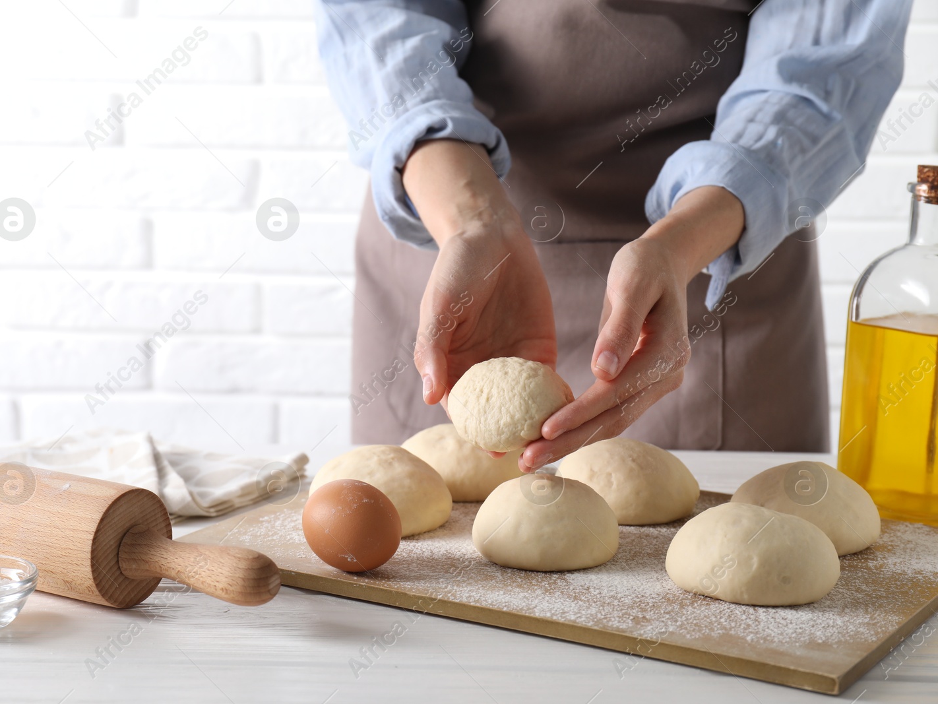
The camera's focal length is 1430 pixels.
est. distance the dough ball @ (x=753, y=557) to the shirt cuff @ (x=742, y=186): 301 millimetres
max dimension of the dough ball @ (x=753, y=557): 92 millimetres
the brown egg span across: 49 millimetres
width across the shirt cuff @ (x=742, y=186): 95 millimetres
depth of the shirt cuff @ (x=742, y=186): 969 millimetres
